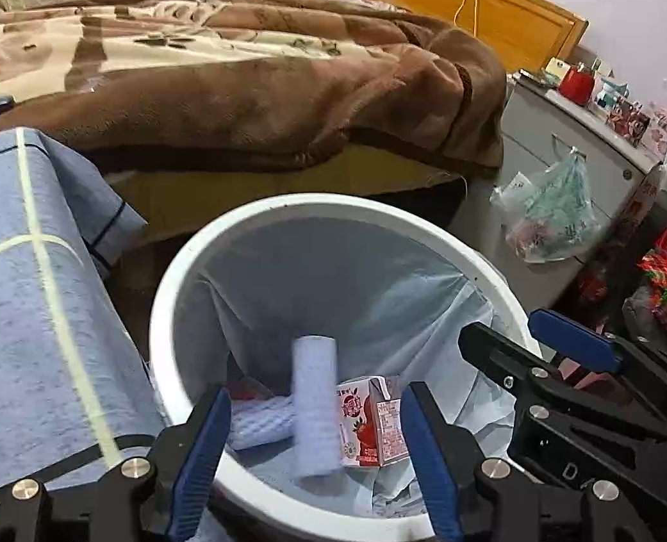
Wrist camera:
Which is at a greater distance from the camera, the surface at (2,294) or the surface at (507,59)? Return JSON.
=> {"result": "surface at (507,59)"}
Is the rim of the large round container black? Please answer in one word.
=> No
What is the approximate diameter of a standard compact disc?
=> A standard compact disc is approximately 12 centimetres in diameter.
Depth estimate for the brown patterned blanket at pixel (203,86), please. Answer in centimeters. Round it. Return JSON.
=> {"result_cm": 53}
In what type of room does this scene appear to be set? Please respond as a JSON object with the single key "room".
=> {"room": "bedroom"}
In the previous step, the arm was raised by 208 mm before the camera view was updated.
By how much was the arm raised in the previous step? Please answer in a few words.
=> By 208 mm.
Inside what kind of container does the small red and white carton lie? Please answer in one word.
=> Bin
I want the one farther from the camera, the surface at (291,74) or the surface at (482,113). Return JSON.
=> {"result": "surface at (482,113)"}
